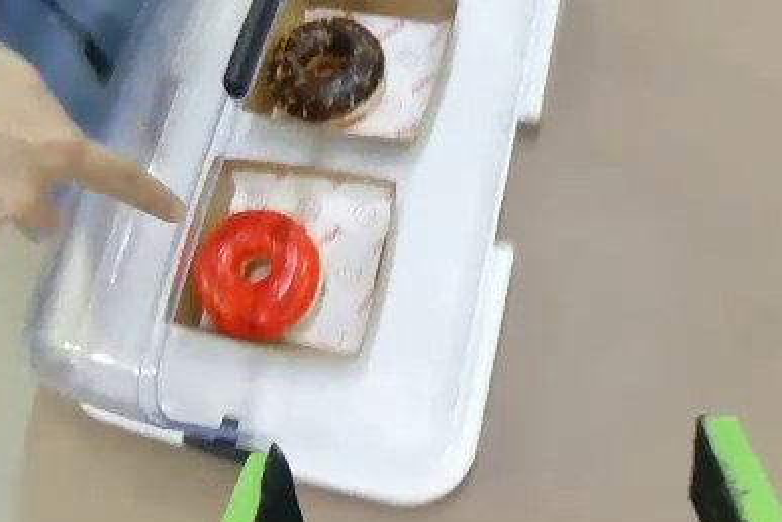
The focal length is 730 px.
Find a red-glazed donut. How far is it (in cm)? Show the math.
Position in the image: (259, 262)
Edge pixels: (257, 211), (257, 338)
Size in pixels = 338 − 211 = 127 px
Physical size ≈ 9.0 cm
Distance = focal length × physical size ÷ size in pixels = 730 × 9.0 ÷ 127 = 51.7 cm
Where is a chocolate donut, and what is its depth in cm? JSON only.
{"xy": [328, 65], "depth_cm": 54.5}
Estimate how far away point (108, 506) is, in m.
0.48
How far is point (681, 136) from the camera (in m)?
0.52
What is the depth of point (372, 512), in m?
0.47
